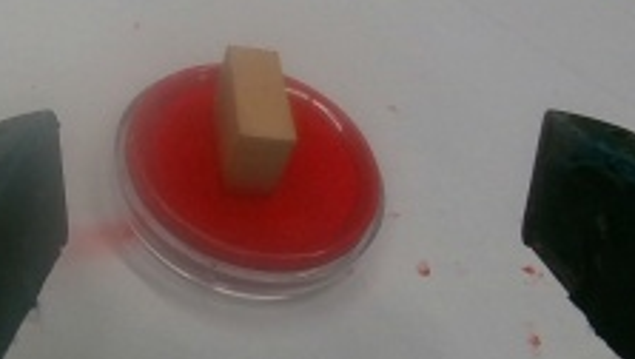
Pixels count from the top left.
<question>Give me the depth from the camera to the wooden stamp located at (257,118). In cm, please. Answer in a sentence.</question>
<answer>Looking through the camera, the wooden stamp located at (257,118) is about 15.4 cm away.</answer>
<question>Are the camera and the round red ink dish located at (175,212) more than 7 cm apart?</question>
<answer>yep</answer>
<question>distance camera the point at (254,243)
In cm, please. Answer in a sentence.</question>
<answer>The range from the camera to the point at (254,243) is 15.8 cm.</answer>
